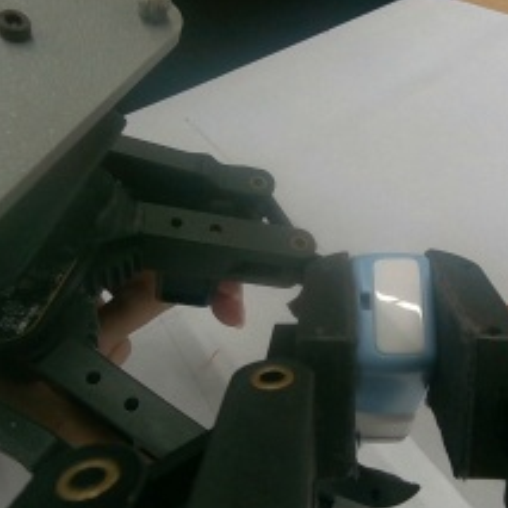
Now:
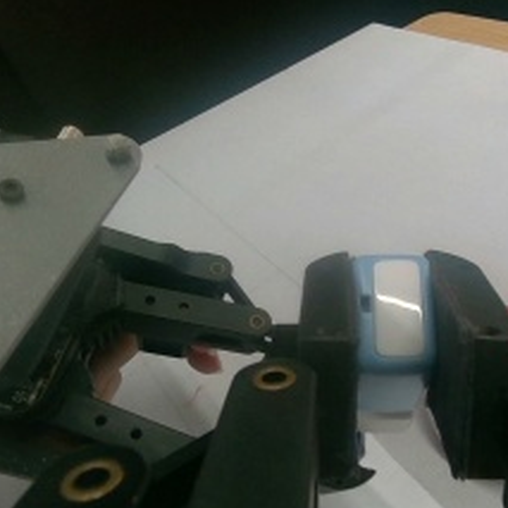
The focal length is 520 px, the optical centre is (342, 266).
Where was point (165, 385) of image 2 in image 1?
[180, 343]
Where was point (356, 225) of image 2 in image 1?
[392, 198]
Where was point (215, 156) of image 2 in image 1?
[248, 113]
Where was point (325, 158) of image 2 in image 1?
[363, 125]
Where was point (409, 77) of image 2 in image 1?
[457, 49]
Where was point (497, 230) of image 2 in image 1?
out of view
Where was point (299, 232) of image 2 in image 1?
[331, 200]
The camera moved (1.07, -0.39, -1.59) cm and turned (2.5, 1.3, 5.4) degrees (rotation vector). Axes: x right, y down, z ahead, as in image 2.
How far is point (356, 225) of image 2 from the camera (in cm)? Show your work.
In image 1: (392, 198)
Lens distortion: small
With the camera's turn undone = (392, 198) rotated by (-2.5, -1.3, -5.4) degrees = (374, 217)
Disparity in x = 374 − 356 = 18 px
Pixels from centre = 374 − 342 = 32 px
Depth = (focal length × move right − pixels from centre × move ahead) / disparity = (520 × 1.07 − 32 × (-1.59)) / 18 = (556.4 − (-50.88)) / 18 = 607.28 / 18 = 33.7 cm
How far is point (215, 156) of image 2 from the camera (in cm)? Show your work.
In image 1: (248, 113)
Lens distortion: small
With the camera's turn undone = (248, 113) rotated by (-2.5, -1.3, -5.4) degrees = (224, 147)
Disparity in x = 224 − 215 = 9 px, too small to triangulate
Depth ≈ 43.0 cm
